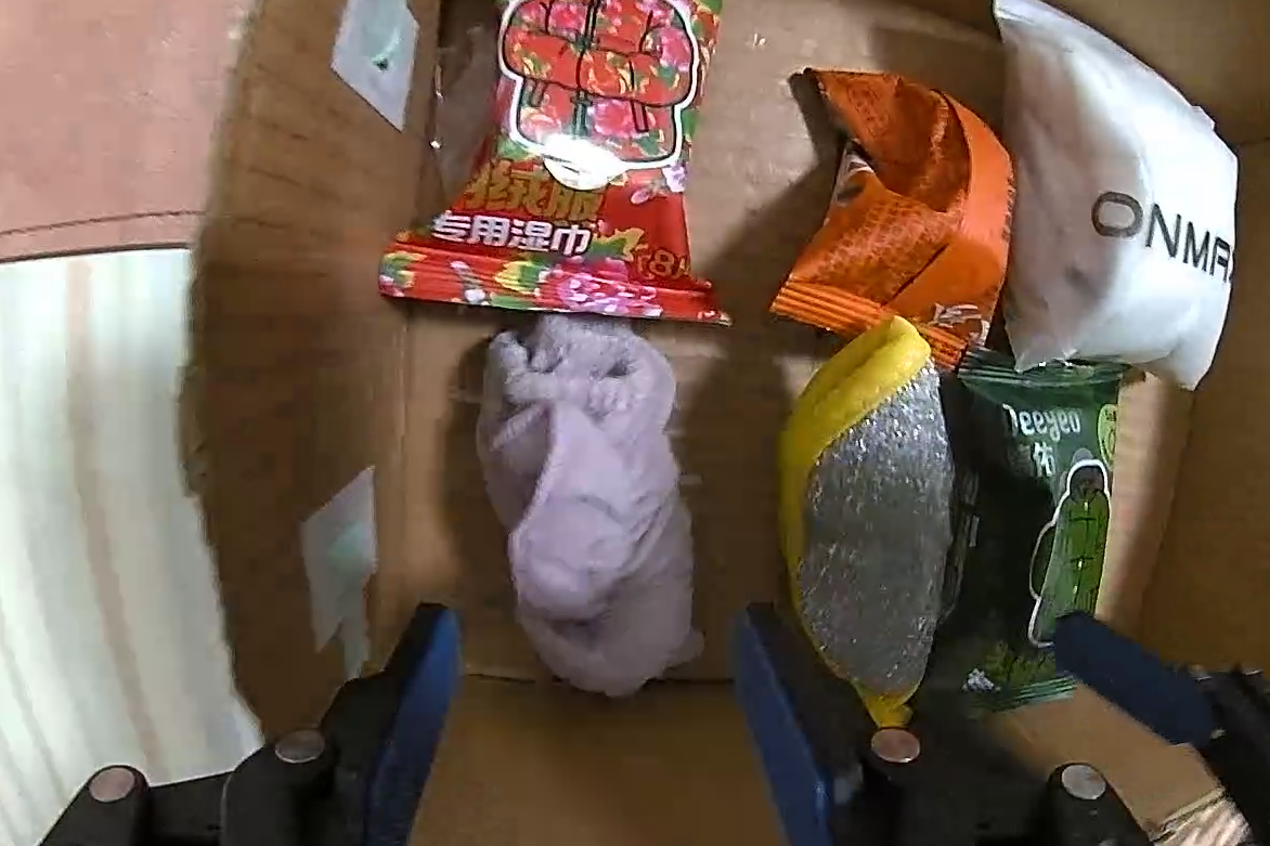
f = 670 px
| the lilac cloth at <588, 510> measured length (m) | 0.094 |
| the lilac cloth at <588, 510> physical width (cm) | 4.4 |
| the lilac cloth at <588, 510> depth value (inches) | 5.6 |
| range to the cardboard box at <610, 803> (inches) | 6.0 |
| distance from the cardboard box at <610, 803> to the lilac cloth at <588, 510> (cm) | 7.9 |
